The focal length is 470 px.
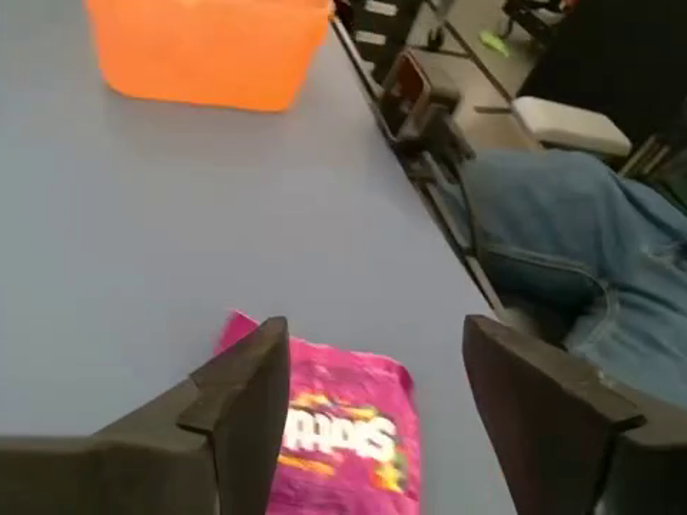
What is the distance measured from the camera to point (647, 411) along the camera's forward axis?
63mm

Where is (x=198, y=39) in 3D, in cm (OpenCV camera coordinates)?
(-7.5, -11.3, 23.7)

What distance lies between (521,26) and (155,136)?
11.490ft

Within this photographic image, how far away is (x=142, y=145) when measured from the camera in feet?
0.77

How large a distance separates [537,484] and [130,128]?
24.3 cm

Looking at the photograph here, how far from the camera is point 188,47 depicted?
23.9 cm

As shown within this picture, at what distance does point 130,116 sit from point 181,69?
0.122ft

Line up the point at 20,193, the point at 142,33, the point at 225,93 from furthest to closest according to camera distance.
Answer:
1. the point at 225,93
2. the point at 142,33
3. the point at 20,193

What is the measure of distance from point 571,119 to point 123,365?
3.760ft

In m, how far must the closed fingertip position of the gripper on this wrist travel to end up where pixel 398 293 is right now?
0.12

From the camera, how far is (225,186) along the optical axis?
0.23m

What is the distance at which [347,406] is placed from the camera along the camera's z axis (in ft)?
0.56

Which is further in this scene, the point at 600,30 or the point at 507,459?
the point at 600,30

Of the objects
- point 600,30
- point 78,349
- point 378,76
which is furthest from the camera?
point 600,30

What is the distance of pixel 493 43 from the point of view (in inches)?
120.64

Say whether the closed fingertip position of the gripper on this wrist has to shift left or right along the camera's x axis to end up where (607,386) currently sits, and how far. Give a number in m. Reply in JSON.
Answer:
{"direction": "right", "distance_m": 0.033}

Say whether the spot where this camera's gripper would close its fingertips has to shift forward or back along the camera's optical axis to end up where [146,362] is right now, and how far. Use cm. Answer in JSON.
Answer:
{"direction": "forward", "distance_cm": 5.4}

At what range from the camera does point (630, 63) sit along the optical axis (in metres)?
1.63

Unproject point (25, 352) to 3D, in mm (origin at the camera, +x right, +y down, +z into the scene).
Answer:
(-108, 32, 152)

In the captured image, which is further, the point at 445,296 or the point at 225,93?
the point at 225,93

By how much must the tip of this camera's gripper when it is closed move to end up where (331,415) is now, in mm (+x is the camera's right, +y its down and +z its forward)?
(-12, 37, 57)

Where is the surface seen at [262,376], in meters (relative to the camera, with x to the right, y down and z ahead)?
(-0.014, 0.021, 0.080)

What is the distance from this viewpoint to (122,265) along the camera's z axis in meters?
0.19

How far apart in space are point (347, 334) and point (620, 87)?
1890mm

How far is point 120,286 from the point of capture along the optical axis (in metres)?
0.18

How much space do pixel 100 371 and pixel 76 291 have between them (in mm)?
36
